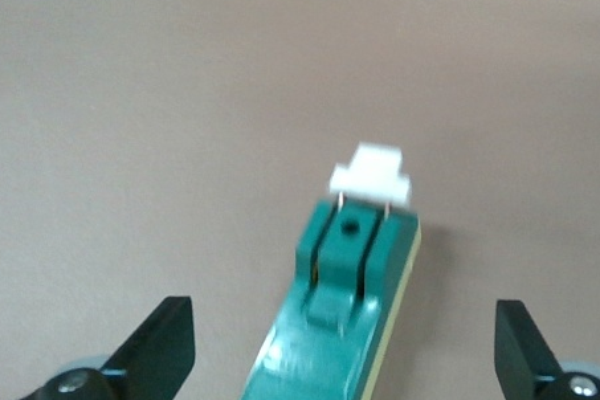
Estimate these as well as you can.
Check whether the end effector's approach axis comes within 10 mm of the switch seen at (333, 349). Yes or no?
No.
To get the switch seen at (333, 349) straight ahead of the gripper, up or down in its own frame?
Down.
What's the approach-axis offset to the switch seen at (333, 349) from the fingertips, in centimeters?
3.8 cm.
